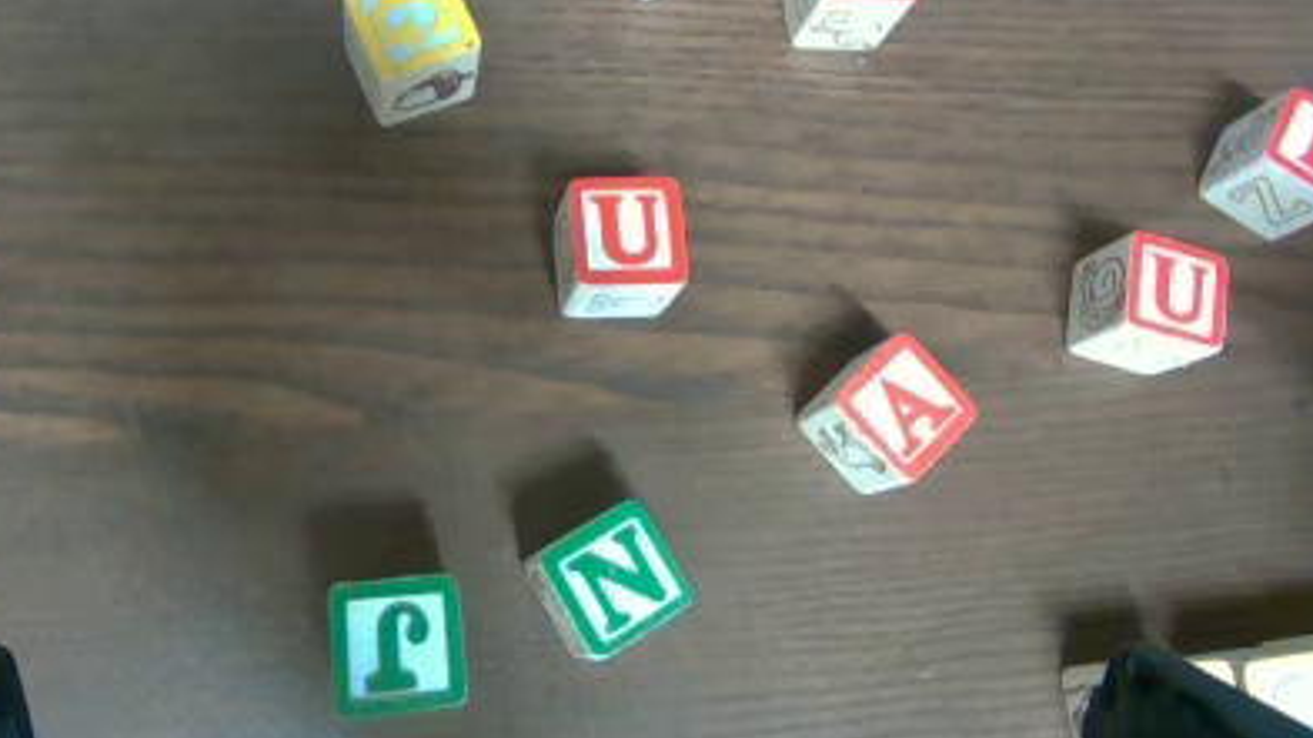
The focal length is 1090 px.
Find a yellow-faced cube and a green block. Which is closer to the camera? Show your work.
Yellow-faced cube: pixel (412, 35), depth ≈ 29.5 cm
Green block: pixel (395, 612), depth ≈ 25.3 cm
Depths: 25.3 < 29.5
Closer to the camera: green block
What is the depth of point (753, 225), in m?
0.327
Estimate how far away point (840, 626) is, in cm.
29.8
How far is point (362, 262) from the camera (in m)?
0.307
